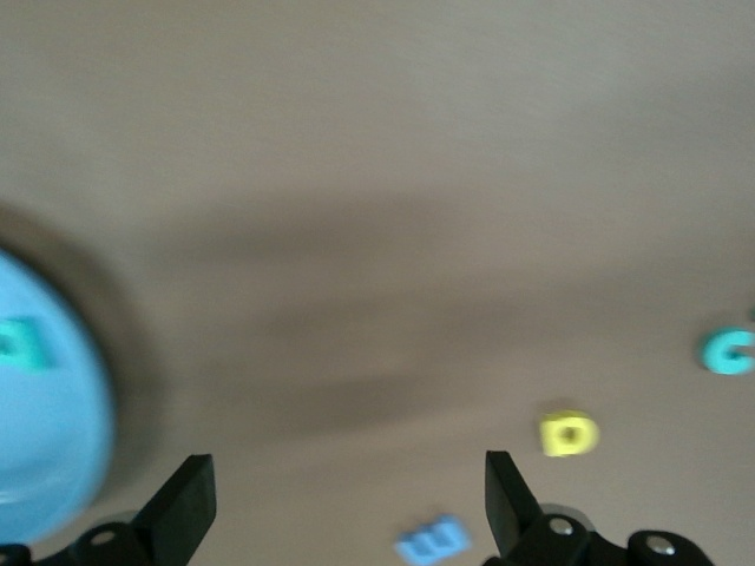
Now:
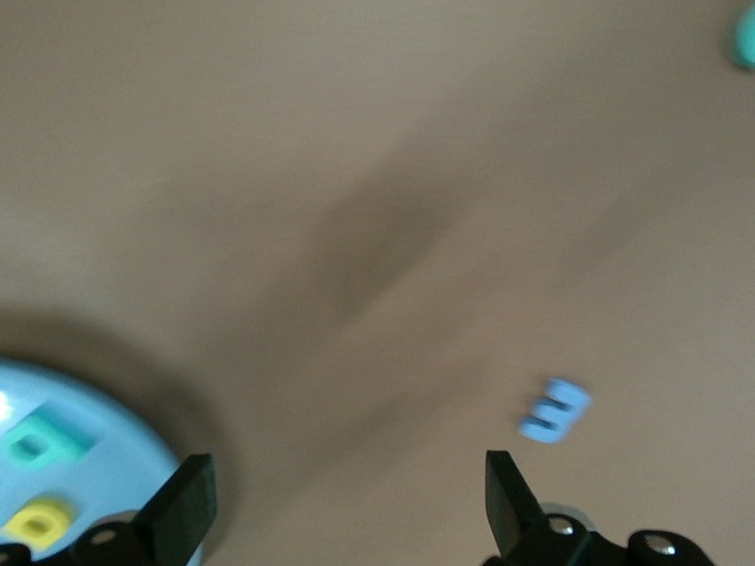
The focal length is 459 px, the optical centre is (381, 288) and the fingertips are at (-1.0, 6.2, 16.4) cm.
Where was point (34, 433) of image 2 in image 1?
[14, 336]
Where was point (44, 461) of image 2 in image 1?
[6, 361]
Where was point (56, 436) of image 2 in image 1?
[30, 347]
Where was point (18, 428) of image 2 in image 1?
[3, 325]
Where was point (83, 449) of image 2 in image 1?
[42, 367]
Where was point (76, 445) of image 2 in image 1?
[40, 359]
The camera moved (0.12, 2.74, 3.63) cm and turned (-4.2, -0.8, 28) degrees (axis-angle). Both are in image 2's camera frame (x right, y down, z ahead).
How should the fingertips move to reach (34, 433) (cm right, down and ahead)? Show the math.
Match in image 1: (14, 336)
Lens distortion: small
Corrected for the turn = (14, 336) rotated by (4.2, 0.8, -28) degrees = (86, 463)
Shift in x = 86 − 34 = 52 px
Pixels from centre = 86 − 381 = -295 px
Depth = (focal length × move right − pixels from centre × move ahead) / shift = (459 × 0.12 − (-295) × 3.63) / 52 = (55.08 − (-1070.85)) / 52 = 1125.93 / 52 = 21.7 cm
Right of the camera ≈ -16.6 cm
Down from the camera ≈ 7.0 cm
Offset = (right, down, depth) − fingertips = (-16.6, 7.0, 21.7) − (-1.0, 6.2, 16.4) = (-15.6, 0.8, 5.3) cm
Would closing now pinch that exact spot? no
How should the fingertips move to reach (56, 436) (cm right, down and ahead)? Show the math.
Match in image 1: (30, 347)
Lens distortion: small
Corrected for the turn = (30, 347) rotated by (4.2, 0.8, -28) degrees = (105, 465)
Shift in x = 105 − 56 = 49 px
Pixels from centre = 105 − 381 = -276 px
Depth = (focal length × move right − pixels from centre × move ahead) / shift = (459 × 0.12 − (-276) × 3.63) / 49 = (55.08 − (-1001.88)) / 49 = 1056.96 / 49 = 21.6 cm
Right of the camera ≈ -15.5 cm
Down from the camera ≈ 7.1 cm
Offset = (right, down, depth) − fingertips = (-15.5, 7.1, 21.6) − (-1.0, 6.2, 16.4) = (-14.5, 0.9, 5.2) cm
Would closing now pinch that exact spot? no
